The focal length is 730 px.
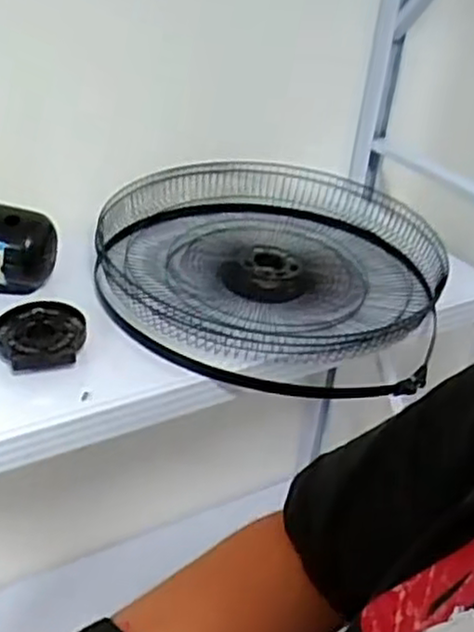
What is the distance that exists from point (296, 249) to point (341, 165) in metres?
0.847

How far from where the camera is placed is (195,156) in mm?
1671

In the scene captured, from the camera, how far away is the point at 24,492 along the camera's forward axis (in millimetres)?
1349

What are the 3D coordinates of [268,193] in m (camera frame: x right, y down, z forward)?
(0.053, -0.212, 1.301)

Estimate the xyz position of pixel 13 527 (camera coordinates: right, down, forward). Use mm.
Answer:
(-441, 417, 1403)

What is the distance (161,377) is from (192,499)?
2.718ft

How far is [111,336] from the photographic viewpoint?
94.1 centimetres

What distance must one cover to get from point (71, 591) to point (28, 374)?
0.922m

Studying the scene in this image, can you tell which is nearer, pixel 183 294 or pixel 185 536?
pixel 183 294

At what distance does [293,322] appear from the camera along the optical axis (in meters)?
1.016

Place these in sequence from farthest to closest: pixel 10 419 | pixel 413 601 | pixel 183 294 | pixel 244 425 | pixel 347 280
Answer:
pixel 244 425
pixel 347 280
pixel 183 294
pixel 10 419
pixel 413 601

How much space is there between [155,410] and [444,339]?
518 mm

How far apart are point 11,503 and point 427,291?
850mm

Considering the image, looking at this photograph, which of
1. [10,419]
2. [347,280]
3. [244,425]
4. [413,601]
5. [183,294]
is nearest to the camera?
[413,601]

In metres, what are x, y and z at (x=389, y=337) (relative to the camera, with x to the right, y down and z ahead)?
(0.199, 0.029, 0.969)

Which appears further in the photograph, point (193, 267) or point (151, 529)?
point (151, 529)

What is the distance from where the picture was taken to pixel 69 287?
1.157 m

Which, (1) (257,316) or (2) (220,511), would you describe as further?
(2) (220,511)

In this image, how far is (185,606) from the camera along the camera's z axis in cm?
41.4

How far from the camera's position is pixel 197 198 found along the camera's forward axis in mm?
1240

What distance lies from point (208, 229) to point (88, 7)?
14.55 inches

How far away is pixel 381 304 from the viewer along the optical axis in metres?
1.069

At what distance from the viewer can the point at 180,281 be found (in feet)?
3.345
